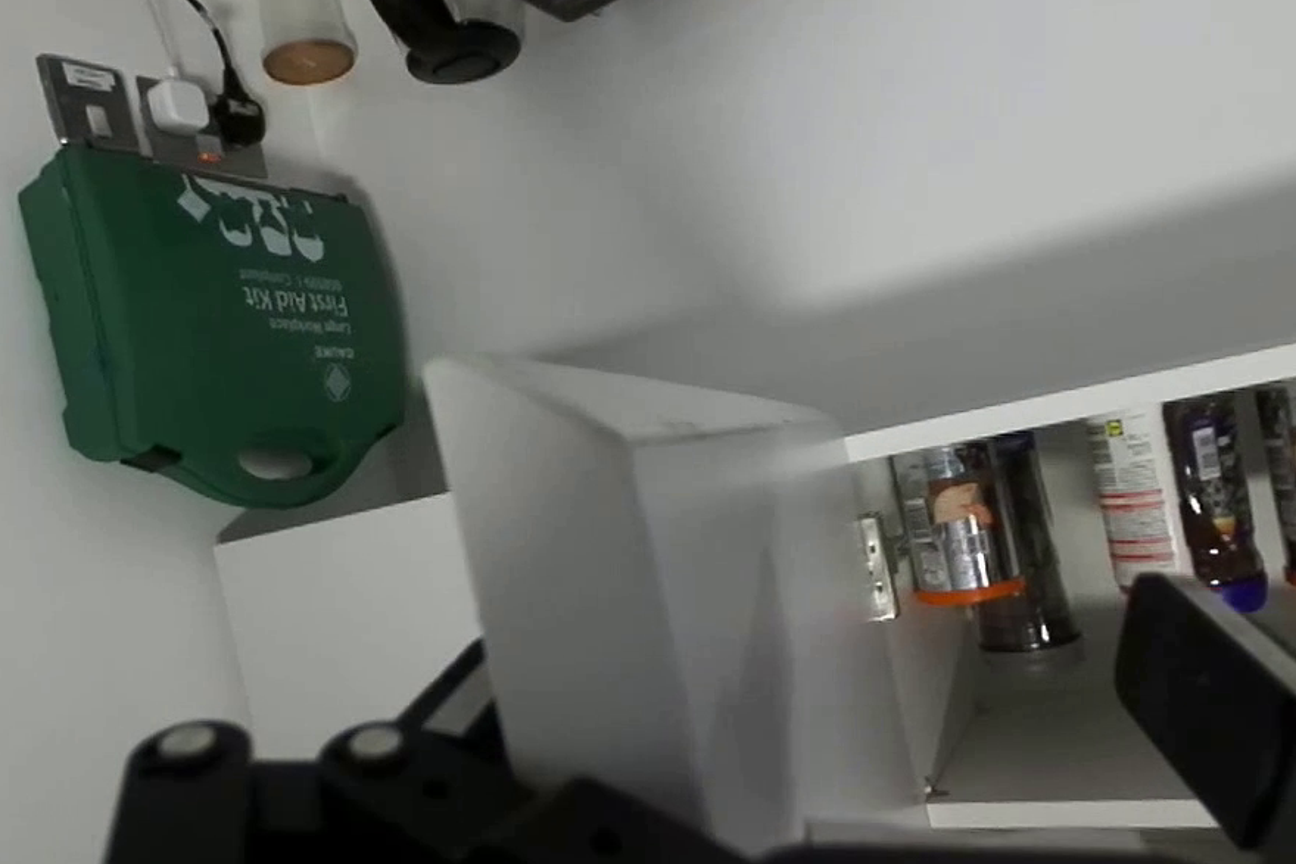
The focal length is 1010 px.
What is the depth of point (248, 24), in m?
1.126
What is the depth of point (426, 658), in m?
0.849
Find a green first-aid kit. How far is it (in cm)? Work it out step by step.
Pixel: (224, 327)
Endpoints: (44, 301), (408, 375)
Size in the image = √((408 − 44)² + (375 − 301)²) = 371 px
Actual size ≈ 35.8 cm
Depth = focal length × actual size ÷ size in the image = 1010 × 35.8 ÷ 371 = 97.5 cm
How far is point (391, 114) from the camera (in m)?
1.147
